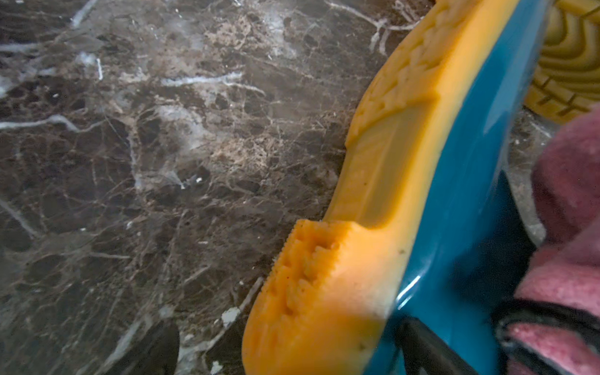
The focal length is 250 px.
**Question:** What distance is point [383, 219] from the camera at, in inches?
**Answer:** 3.5

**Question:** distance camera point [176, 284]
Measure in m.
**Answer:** 0.121

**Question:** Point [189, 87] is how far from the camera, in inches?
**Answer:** 5.7

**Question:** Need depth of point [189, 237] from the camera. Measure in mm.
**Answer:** 128

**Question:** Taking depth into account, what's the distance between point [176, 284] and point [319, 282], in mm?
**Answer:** 82

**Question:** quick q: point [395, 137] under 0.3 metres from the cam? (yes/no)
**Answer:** yes

